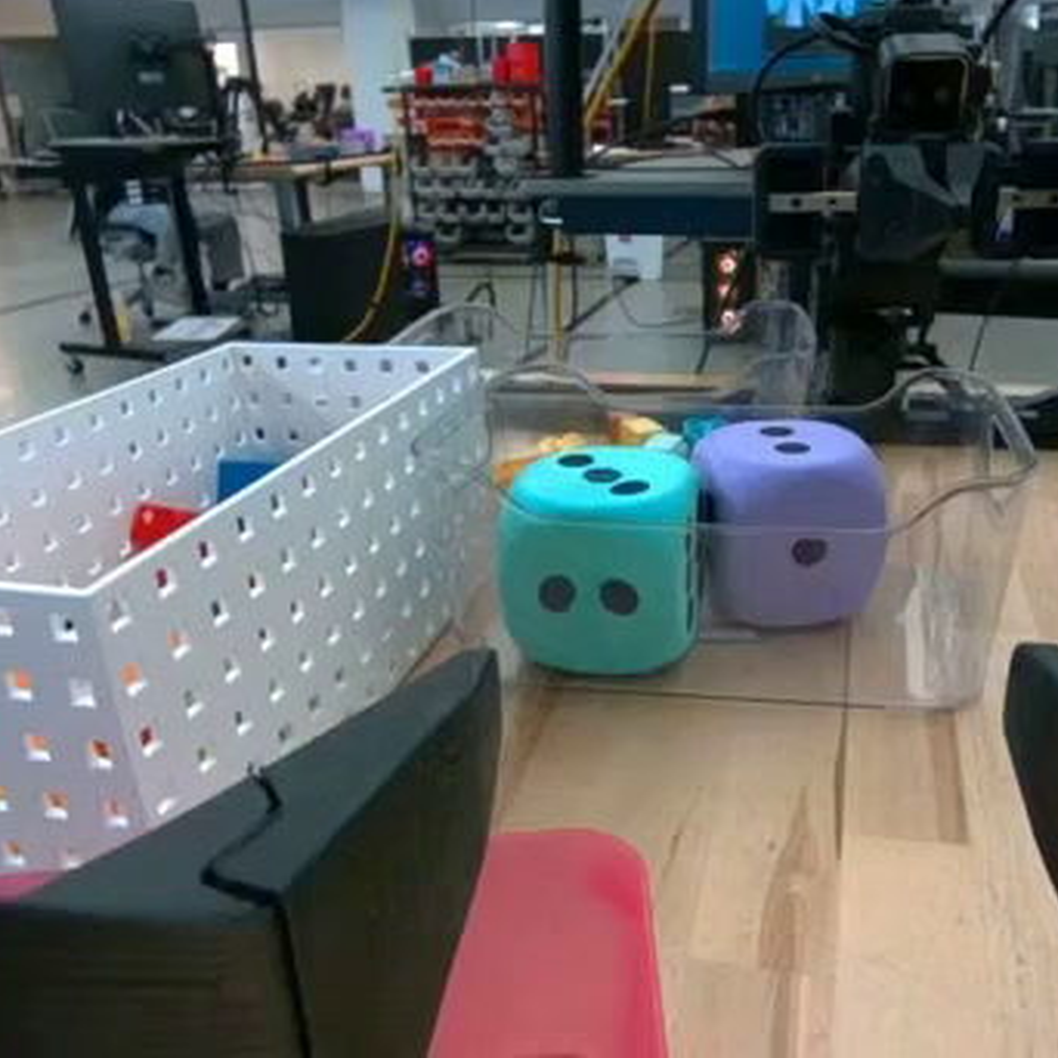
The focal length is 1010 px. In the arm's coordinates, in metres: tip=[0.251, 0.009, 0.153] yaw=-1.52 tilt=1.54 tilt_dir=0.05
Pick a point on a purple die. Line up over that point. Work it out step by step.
Purple die: at (790, 471)
Going straight down, the gripper lands: below the image
Offset right in the image ≈ 0.042 m
Offset up in the image ≈ 0.332 m
Image right, in the arm's axes = (cos(yaw), sin(yaw)) = (cos(-1.52), sin(-1.52)) = (0.051, -0.999)
Image up, in the arm's axes = (-sin(yaw), cos(yaw)) = (0.999, 0.051)
Move = offset right × image right + offset up × image up = 0.042 × (0.051, -0.999) + 0.332 × (0.999, 0.051) = (0.334, -0.025) m
New position = tip + move = (0.251, 0.009) + (0.334, -0.025) = (0.585, -0.016) m
Length of the move = √(0.334² + (-0.025)²) = 0.335 m
Lined up already (within 0.02 m)? 0.335 ≥ 0.02, so no
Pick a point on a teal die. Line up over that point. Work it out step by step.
Teal die: at (595, 527)
Going straight down, the gripper lands: below the image
Offset right in the image ≈ -0.043 m
Offset up in the image ≈ 0.286 m
Image right, in the arm's axes = (cos(yaw), sin(yaw)) = (cos(-1.52), sin(-1.52)) = (0.051, -0.999)
Image up, in the arm's axes = (-sin(yaw), cos(yaw)) = (0.999, 0.051)
Move = offset right × image right + offset up × image up = -0.043 × (0.051, -0.999) + 0.286 × (0.999, 0.051) = (0.284, 0.058) m
New position = tip + move = (0.251, 0.009) + (0.284, 0.058) = (0.535, 0.067) m
Length of the move = √(0.284² + 0.058²) = 0.290 m
Lined up already (within 0.02 m)? 0.290 ≥ 0.02, so no
